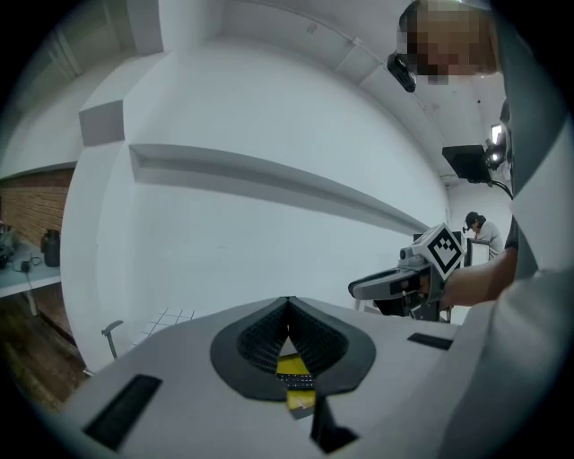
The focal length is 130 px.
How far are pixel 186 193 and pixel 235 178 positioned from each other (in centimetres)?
27.9

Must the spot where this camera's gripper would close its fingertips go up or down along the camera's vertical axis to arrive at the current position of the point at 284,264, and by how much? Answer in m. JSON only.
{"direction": "down", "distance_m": 0.150}

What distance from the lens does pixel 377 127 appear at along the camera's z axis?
106.8 cm

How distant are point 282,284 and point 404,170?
5.801 feet

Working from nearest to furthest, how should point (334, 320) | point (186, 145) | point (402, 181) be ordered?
point (334, 320), point (186, 145), point (402, 181)

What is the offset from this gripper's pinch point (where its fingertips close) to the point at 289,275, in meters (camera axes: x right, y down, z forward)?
(0.004, 0.218, 0.673)

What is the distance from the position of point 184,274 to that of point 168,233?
23.0 cm

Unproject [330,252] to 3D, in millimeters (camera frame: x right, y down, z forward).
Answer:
(296, 152, 896)

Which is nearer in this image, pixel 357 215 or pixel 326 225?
pixel 326 225

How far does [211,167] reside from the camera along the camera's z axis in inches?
25.79

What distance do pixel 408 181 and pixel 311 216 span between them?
136.9 centimetres

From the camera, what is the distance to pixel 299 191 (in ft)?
2.750

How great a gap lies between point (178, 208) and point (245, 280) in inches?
20.57

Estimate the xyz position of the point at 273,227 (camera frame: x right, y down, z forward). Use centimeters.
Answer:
(-8.1, -1.7, 76.6)

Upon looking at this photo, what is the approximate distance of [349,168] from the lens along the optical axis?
2.677ft

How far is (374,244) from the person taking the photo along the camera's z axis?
1075 mm

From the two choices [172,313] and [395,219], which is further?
[395,219]

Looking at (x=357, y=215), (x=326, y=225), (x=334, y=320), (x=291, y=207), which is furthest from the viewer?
(x=357, y=215)

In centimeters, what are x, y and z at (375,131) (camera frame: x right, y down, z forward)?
(88.1, -99.4, 103.6)

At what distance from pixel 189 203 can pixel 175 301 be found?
0.538 meters

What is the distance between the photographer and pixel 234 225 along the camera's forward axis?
69.2cm

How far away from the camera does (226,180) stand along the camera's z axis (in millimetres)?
686

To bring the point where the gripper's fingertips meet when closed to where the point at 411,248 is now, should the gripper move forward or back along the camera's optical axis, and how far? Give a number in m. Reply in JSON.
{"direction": "forward", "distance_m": 0.088}

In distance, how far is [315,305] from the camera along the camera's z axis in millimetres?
91

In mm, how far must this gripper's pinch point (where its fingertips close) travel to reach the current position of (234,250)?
645

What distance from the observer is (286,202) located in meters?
0.803

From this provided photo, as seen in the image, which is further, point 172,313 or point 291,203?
point 291,203
